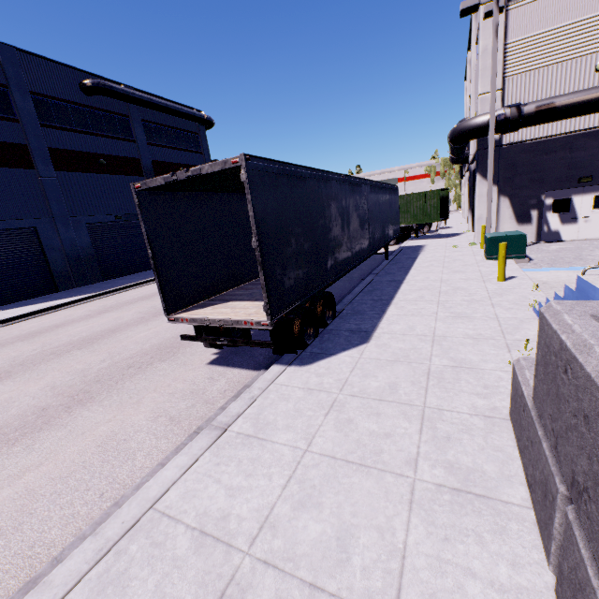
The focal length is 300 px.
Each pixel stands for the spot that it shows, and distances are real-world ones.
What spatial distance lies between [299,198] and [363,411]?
168 inches

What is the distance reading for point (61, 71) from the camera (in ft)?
67.6

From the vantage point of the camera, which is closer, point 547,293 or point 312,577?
point 312,577

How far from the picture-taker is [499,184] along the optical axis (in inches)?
623

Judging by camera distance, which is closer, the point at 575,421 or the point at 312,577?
the point at 575,421

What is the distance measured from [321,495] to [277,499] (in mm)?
456

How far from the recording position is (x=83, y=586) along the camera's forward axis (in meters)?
2.54

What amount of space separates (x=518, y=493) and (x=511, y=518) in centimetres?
30

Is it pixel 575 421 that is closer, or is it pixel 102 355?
pixel 575 421

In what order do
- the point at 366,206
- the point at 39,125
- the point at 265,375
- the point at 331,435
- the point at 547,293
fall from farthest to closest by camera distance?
the point at 39,125 > the point at 366,206 > the point at 547,293 > the point at 265,375 > the point at 331,435

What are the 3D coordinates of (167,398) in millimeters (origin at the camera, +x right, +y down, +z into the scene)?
(-2567, 1914, 5805)

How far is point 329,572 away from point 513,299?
26.0 ft

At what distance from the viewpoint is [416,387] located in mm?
4652

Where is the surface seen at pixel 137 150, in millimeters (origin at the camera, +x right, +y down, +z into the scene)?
(-13868, -12749, 25578)

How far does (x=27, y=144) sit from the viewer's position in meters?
19.0

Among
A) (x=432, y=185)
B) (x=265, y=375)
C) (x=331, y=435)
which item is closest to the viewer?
(x=331, y=435)

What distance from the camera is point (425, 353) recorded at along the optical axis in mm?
5641

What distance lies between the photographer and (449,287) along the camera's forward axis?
9.52 m

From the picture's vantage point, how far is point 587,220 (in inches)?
582

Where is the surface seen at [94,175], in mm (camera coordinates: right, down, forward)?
(-15444, -9323, 22516)

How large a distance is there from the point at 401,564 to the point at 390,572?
0.11 metres

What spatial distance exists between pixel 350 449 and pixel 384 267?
11437 millimetres

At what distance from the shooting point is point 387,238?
47.8ft
